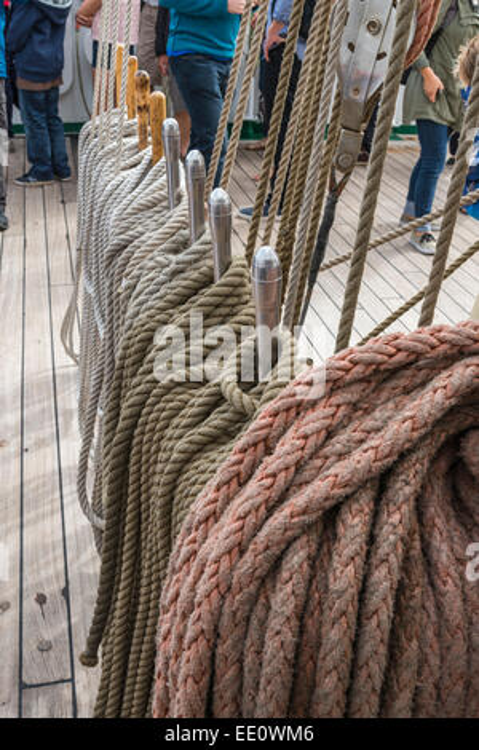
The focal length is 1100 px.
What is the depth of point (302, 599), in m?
1.401
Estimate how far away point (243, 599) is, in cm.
141.6
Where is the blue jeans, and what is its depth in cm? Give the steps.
Pixel: (203, 99)
Endpoints: (195, 55), (216, 184)
Span in pixels = √((216 − 195)² + (184 − 55)²) = 131 px
True span ≈ 53.0 cm
Distance from the camera = focal length × true span ÷ span in pixels = 1100 × 53.0 ÷ 131 = 445.0 cm
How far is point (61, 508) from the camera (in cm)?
294.8
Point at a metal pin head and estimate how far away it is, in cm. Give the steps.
Pixel: (221, 230)
Endpoints: (219, 189), (221, 276)
Span in pixels = √((221 − 219)² + (276 − 189)²) = 87 px
True span ≈ 13.6 cm
Distance from the camera = focal length × true span ÷ span in pixels = 1100 × 13.6 ÷ 87 = 172.0 cm
